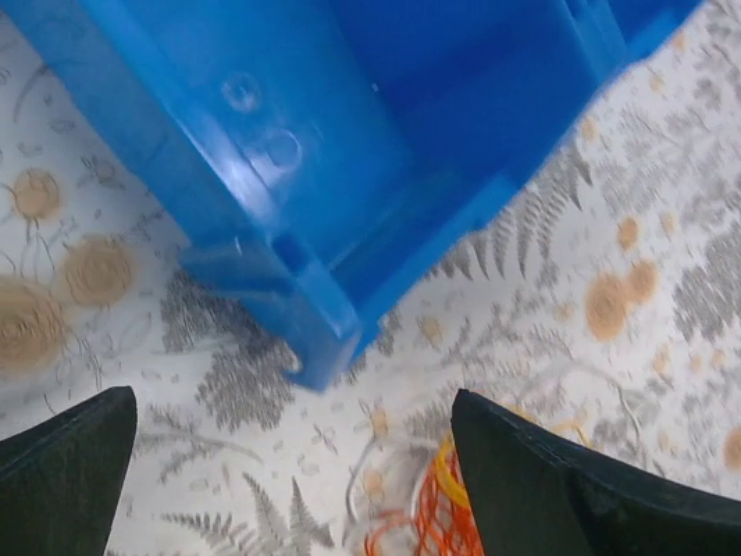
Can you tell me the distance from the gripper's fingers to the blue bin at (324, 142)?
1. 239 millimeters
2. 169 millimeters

2.

